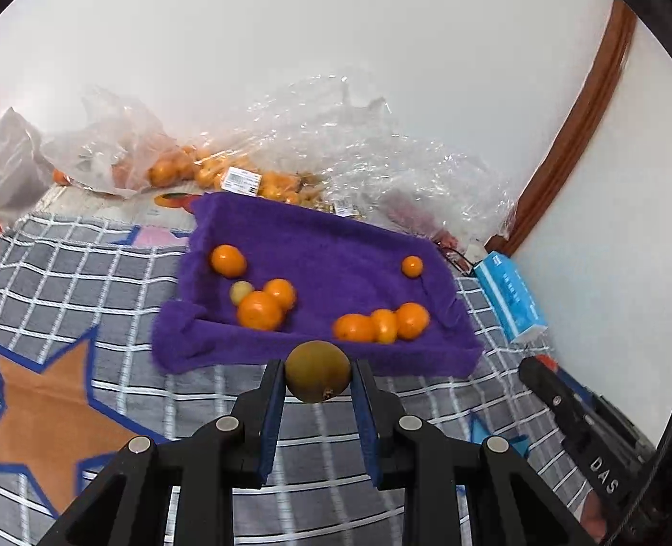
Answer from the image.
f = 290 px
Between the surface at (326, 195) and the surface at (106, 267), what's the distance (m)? 0.309
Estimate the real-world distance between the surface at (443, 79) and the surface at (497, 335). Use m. 0.446
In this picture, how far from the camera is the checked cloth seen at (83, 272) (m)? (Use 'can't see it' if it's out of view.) 0.222
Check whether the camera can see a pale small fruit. yes
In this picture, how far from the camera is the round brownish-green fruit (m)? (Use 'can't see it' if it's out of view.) 0.107
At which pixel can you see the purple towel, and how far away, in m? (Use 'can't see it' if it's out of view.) (322, 248), 0.389m
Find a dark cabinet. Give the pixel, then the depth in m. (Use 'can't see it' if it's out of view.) can't see it
